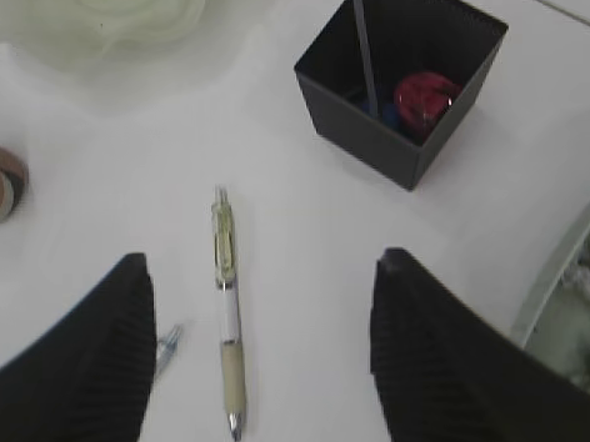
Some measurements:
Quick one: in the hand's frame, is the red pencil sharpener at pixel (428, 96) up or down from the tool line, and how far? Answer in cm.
down: 5.5
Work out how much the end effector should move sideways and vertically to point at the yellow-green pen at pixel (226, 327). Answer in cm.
left: 1.6; down: 18.0
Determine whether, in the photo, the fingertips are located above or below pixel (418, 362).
above
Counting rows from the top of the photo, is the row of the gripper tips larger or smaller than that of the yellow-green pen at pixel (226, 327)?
smaller
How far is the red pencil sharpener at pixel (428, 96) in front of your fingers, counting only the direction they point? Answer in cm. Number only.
24.2
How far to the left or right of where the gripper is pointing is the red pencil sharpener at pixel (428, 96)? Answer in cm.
right: 10.5
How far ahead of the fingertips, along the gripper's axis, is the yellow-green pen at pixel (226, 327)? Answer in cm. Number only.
18.8
